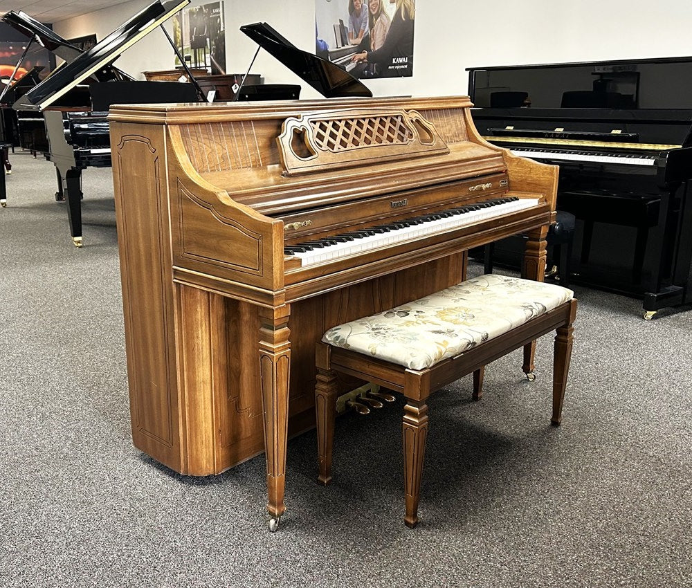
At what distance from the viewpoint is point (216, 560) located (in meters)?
1.79

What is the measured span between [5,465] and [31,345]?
3.82 ft

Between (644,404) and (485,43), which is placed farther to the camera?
(485,43)

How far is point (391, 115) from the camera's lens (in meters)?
2.45

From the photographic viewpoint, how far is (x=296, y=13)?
880cm

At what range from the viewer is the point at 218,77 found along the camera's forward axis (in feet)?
29.7

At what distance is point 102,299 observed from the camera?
4070mm

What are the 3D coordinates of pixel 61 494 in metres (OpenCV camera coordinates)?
(-0.85, 0.60, 2.10)

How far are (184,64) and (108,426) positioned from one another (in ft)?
11.2

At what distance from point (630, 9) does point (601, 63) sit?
152 centimetres

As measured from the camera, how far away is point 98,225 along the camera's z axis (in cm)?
630

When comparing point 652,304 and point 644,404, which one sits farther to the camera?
point 652,304

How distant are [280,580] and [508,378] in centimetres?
157

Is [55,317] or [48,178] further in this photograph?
[48,178]

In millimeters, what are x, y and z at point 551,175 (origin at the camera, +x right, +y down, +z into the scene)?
(800, -461, 2738)

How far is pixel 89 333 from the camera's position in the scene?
349cm

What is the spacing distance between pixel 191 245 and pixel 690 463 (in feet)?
5.73

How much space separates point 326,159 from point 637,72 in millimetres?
2662

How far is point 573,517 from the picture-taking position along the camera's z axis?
6.58 feet

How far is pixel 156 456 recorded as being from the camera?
2.23 metres

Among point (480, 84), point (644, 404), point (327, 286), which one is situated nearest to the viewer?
point (327, 286)

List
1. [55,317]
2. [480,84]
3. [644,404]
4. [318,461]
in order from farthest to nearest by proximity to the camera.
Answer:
1. [480,84]
2. [55,317]
3. [644,404]
4. [318,461]

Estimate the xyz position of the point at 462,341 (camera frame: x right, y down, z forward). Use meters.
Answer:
(0.32, 0.13, 1.93)
